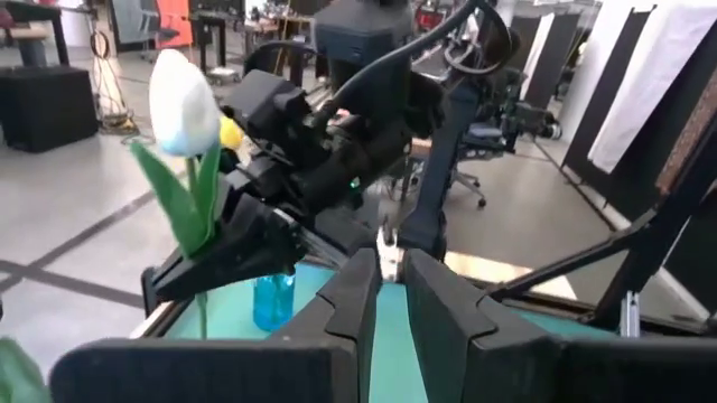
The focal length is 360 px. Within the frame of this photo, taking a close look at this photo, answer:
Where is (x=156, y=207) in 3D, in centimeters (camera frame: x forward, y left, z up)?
(247.8, 140.5, -2.1)

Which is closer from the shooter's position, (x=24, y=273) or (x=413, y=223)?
(x=413, y=223)

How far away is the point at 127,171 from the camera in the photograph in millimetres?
2882

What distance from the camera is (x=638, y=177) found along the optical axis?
303.0 centimetres

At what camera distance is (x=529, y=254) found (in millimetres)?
2619

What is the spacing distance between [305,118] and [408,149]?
105mm

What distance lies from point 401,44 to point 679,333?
816 millimetres

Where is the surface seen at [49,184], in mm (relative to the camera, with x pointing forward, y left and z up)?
(2533, 2196, 145)

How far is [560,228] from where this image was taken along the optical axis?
9.988 feet

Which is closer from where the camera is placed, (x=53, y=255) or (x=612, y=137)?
(x=53, y=255)

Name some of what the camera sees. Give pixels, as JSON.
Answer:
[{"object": "white tulip", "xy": [185, 102]}]

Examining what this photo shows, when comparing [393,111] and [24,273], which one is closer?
[393,111]

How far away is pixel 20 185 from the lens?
2478mm

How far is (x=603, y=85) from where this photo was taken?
3.748 meters

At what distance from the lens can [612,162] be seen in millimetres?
3297

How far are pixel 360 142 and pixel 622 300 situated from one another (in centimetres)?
63.3

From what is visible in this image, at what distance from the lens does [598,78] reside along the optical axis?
3.844 metres

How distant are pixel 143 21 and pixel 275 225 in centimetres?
636.6
